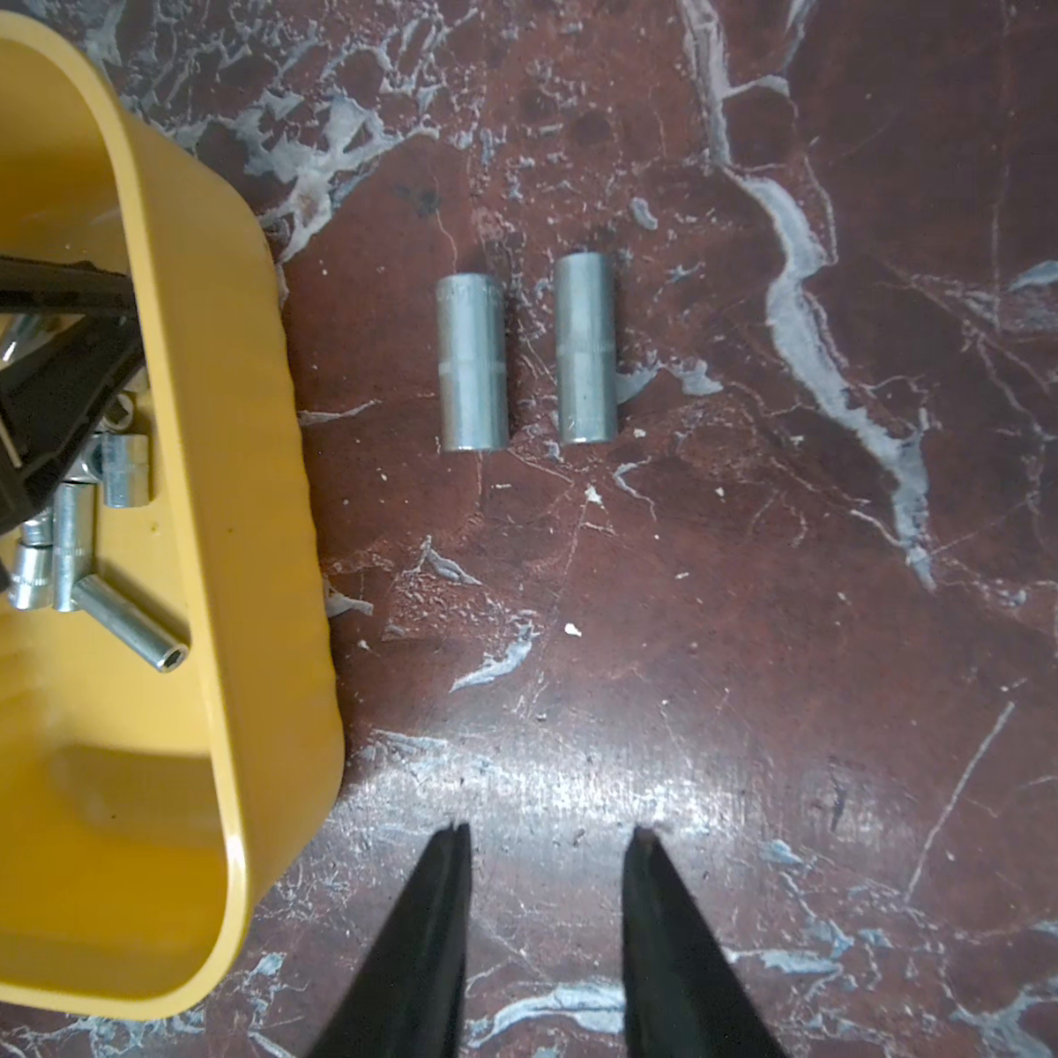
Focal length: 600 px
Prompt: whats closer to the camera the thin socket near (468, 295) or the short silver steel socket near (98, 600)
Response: That would be the thin socket.

